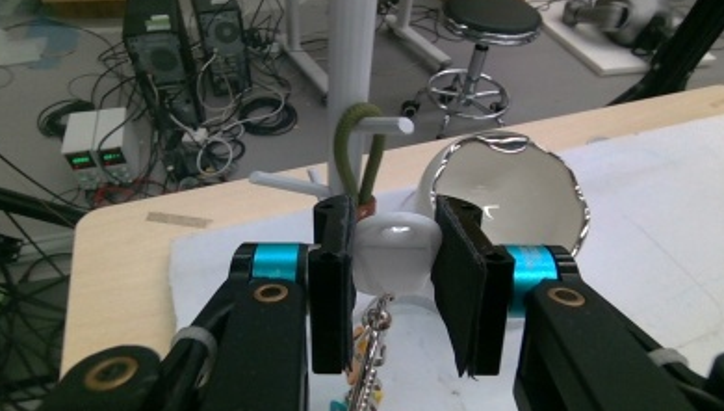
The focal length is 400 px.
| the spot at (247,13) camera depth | 6.7ft. |
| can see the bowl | Yep. |
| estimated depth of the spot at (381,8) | 7.3ft. |
